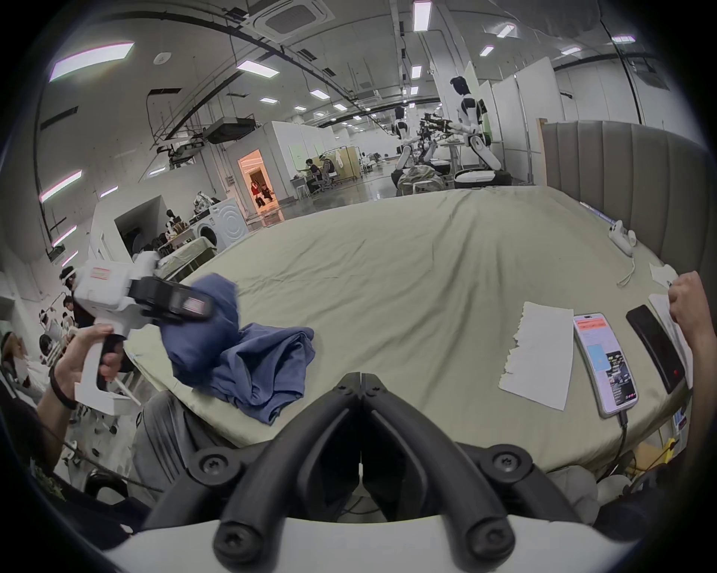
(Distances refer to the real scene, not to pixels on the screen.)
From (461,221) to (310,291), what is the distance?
468 mm

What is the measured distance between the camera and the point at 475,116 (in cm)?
156.4

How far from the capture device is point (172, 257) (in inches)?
57.57

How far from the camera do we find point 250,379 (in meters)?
0.236

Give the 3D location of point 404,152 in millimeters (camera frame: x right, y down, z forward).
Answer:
(844, -2448, 3334)

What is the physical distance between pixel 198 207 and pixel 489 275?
3.352 m

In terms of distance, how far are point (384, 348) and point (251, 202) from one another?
28.673ft

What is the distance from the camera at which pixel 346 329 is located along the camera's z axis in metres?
0.317

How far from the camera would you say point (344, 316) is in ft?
1.129

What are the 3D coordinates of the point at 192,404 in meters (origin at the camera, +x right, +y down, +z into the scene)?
(-0.269, 0.190, 0.239)

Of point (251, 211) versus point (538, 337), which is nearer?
point (538, 337)

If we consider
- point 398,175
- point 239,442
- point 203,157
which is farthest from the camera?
point 203,157

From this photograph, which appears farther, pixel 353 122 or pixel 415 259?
pixel 353 122

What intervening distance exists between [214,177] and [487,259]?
8838 millimetres

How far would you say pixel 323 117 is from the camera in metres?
6.489

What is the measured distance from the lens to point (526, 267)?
1.033ft

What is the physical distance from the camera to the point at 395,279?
398 millimetres

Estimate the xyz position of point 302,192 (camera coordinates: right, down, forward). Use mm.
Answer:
(-1974, -3347, 6902)

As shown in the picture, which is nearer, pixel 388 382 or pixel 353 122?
pixel 388 382

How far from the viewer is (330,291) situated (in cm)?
42.0

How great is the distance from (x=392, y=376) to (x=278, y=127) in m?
8.497

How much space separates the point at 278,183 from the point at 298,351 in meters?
8.047

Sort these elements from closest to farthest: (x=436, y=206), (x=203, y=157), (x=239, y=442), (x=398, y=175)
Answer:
(x=239, y=442), (x=436, y=206), (x=398, y=175), (x=203, y=157)
